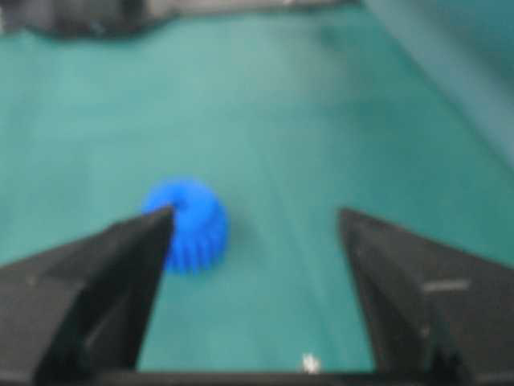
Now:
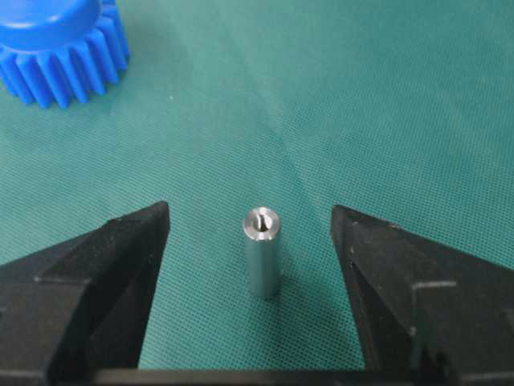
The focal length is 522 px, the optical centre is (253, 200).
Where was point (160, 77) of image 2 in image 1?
[248, 262]
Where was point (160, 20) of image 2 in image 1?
[250, 221]
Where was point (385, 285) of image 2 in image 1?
on the gripper
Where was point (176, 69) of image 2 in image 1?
[258, 257]
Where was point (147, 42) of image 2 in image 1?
[241, 236]
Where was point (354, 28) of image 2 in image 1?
hidden
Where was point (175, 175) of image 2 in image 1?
[254, 331]
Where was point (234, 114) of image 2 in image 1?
[294, 294]
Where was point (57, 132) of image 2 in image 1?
[179, 291]
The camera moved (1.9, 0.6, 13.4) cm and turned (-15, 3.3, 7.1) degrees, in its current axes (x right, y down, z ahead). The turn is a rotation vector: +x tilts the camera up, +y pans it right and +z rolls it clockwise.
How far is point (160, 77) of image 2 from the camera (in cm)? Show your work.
In image 1: (248, 262)
Lens distortion: small
Corrected for the turn = (248, 262) rotated by (15, -3.3, -7.1) degrees = (217, 127)
Disparity in x = 217 - 160 = 57 px
Pixels from centre = 217 - 253 = -36 px
Depth = (focal length * move right - pixels from centre * move ahead) / disparity = (522 * 1.9 - (-36) * 13.4) / 57 = (991.8 - (-482.4)) / 57 = 1474.2 / 57 = 25.9 cm
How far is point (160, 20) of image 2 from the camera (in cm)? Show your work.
In image 1: (250, 221)
Lens distortion: small
Corrected for the turn = (250, 221) rotated by (15, -3.3, -7.1) degrees = (213, 85)
Disparity in y = 85 - 20 = 65 px
Pixels from centre = 85 - 200 = -115 px
Depth = (focal length * move down - pixels from centre * move ahead) / disparity = (522 * 0.6 - (-115) * 13.4) / 65 = (313.2 - (-1541)) / 65 = 1854.2 / 65 = 28.5 cm
